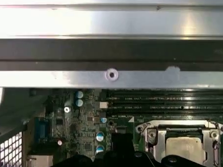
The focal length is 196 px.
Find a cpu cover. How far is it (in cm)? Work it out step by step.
Location: (179, 128)
Edge pixels: (136, 133), (220, 146)
Size in the image = sqrt((220 - 136)**2 + (146 - 133)**2) = 85 px
Actual size ~ 9.2 cm
Depth = focal length * actual size / size in the image = 196 * 9.2 / 85 = 21.2 cm
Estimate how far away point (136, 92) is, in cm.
21.9
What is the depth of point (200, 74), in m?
0.07
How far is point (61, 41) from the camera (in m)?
0.07
